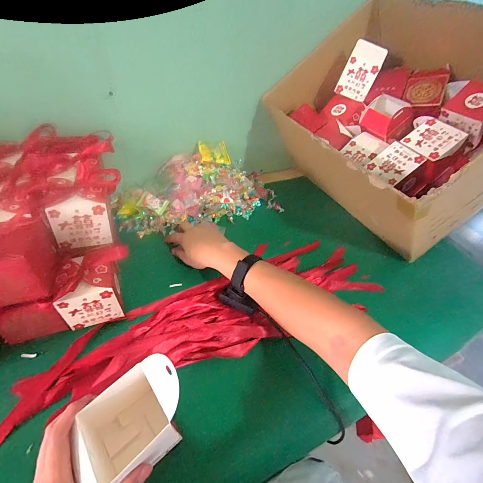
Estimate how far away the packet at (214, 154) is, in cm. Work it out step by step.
Opposite edges: (198, 153), (228, 153)
Real size ≈ 7.5 cm
Size in pixels = 228 − 198 = 30 px
Focal length ≈ 280 px
Depth = focal length × real size ÷ size in pixels = 280 × 7.5 ÷ 30 = 70.0 cm
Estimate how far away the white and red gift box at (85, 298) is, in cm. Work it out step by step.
Opposite edges: (52, 305), (120, 286)
Real size ≈ 11.5 cm
Size in pixels = √((120 − 52)² + (305 − 286)²) = 71 px
Depth = focal length × real size ÷ size in pixels = 280 × 11.5 ÷ 71 = 45.4 cm
